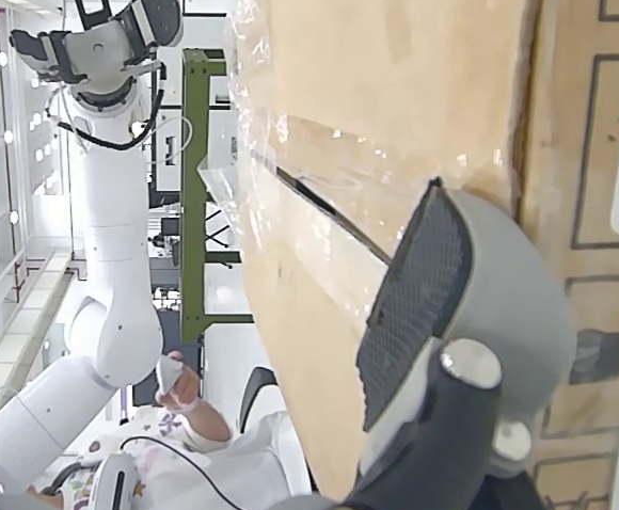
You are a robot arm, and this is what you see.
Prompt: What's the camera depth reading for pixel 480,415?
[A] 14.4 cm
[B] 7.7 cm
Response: [B] 7.7 cm

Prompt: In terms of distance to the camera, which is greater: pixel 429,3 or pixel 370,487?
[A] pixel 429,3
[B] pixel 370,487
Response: [A] pixel 429,3

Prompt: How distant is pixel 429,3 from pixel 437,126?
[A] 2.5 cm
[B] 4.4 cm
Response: [A] 2.5 cm

